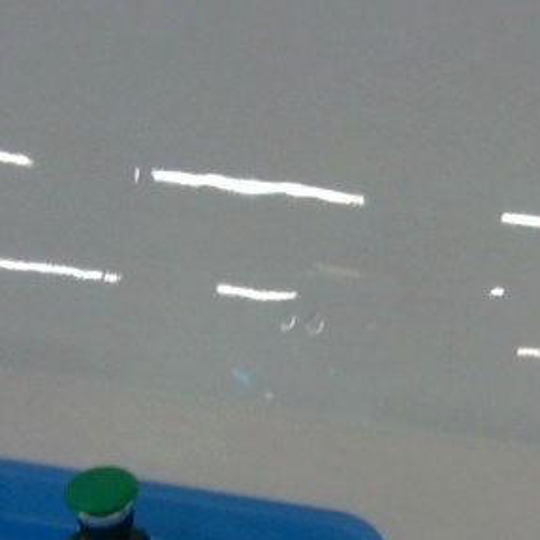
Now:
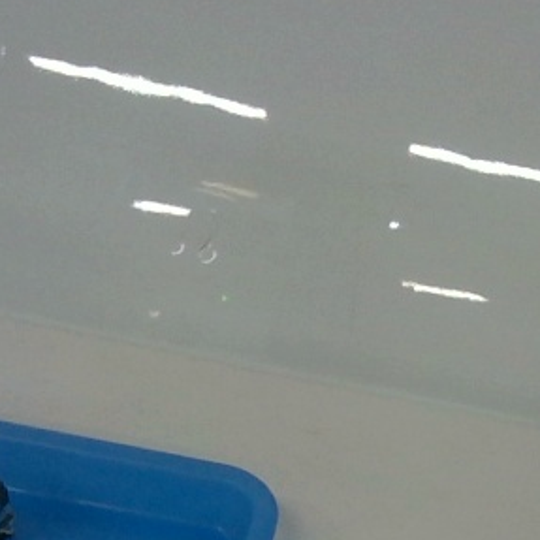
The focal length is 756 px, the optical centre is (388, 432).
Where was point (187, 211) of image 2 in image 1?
[295, 292]
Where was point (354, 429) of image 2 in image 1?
[456, 478]
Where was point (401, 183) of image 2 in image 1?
[492, 250]
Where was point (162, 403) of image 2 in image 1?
[279, 462]
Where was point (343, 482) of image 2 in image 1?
[447, 526]
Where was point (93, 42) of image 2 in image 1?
[210, 153]
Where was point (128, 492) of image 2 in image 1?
[252, 539]
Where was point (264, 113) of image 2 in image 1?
[362, 199]
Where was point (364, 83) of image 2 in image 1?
[447, 162]
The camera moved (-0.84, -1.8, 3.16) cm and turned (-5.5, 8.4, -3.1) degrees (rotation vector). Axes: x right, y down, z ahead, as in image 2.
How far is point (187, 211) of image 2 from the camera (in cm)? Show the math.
Match in image 1: (295, 292)
Lens distortion: small
Without the rotation = (295, 292) rotated by (5.5, -8.4, 3.1) degrees = (186, 202)
Parallax in y = 202 - 211 = -9 px, too small to triangulate
Depth by eye ≈ 55.0 cm
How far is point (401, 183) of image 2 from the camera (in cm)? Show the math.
Match in image 1: (492, 250)
Lens distortion: small
Without the rotation = (492, 250) rotated by (5.5, -8.4, 3.1) degrees = (394, 176)
Parallax in x = 394 - 401 = -7 px, too small to triangulate
Depth by eye ≈ 55.3 cm
